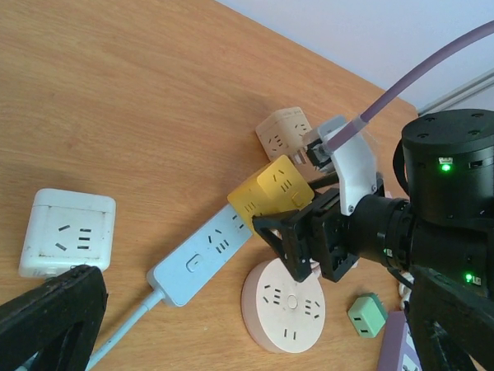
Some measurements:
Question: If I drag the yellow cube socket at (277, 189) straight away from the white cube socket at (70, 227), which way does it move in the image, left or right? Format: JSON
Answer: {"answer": "right"}

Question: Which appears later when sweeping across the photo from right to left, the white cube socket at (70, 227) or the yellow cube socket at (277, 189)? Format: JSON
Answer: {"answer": "the white cube socket"}

